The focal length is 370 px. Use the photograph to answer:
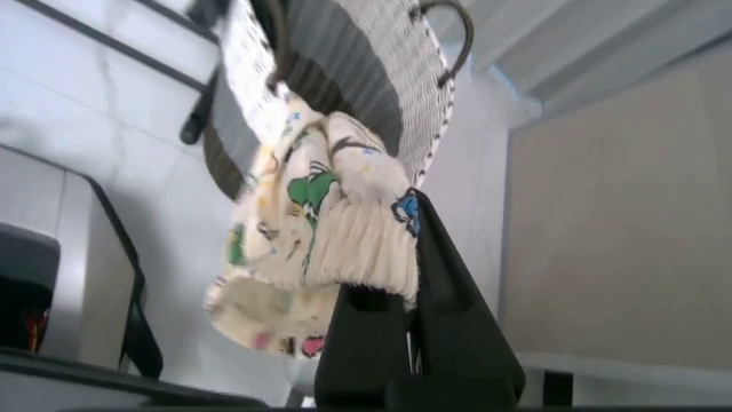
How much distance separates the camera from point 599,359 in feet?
2.758

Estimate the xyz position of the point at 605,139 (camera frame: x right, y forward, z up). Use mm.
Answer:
(692, 1052, 192)

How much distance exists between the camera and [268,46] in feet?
1.466

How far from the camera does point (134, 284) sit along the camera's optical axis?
523 millimetres

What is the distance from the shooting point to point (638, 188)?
0.923 meters

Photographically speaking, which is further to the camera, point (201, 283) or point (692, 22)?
point (692, 22)

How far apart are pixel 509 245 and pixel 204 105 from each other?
963 millimetres

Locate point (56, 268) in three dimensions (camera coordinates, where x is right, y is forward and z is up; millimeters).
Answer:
(-402, 475, -82)

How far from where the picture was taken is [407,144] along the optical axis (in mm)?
661

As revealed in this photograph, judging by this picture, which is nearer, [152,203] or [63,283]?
[63,283]

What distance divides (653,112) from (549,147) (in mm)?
289

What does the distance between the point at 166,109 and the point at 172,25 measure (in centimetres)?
22.1

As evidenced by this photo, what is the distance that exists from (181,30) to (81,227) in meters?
0.614

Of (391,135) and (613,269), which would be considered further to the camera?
(613,269)

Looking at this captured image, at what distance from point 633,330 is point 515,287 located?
327mm

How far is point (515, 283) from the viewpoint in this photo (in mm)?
1110

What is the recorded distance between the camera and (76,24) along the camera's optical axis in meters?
0.781

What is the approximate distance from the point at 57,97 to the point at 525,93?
1460mm

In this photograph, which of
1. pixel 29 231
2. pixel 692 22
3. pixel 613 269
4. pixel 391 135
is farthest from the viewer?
pixel 692 22

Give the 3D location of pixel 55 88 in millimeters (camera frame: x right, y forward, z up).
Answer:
(-624, 735, 236)

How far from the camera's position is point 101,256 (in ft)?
1.606

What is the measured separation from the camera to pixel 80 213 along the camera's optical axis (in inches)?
18.89

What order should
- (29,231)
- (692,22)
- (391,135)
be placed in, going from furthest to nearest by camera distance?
1. (692,22)
2. (391,135)
3. (29,231)
